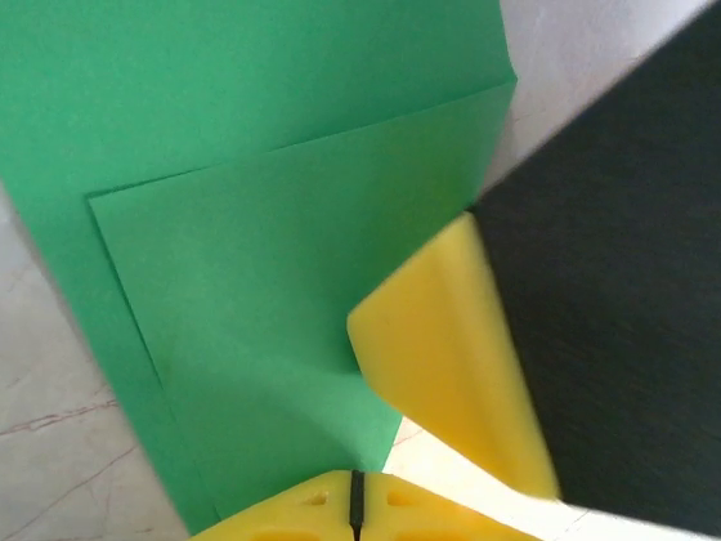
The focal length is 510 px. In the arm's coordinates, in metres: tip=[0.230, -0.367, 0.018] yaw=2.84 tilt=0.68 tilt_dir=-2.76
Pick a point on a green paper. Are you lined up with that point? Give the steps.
Green paper: at (101, 95)
Where the gripper would land if lowered straight down: (349, 497)
Gap right in the image: about -0.040 m
Gap up in the image: about 0.066 m
Image right, in the arm's axes = (cos(yaw), sin(yaw)) = (cos(2.84), sin(2.84)) = (-0.955, 0.297)
Image up, in the arm's axes = (-sin(yaw), cos(yaw)) = (-0.297, -0.955)
Move = gap right * image right + gap up * image up = -0.040 * (-0.955, 0.297) + 0.066 * (-0.297, -0.955) = (0.019, -0.075) m
Target = tip + move = (0.230, -0.367) + (0.019, -0.075) = (0.249, -0.442) m
Length of the move = sqrt(0.019^2 + (-0.075)^2) = 0.077 m
Lined up (within 0.02 m)? 0.077 >= 0.02, so no
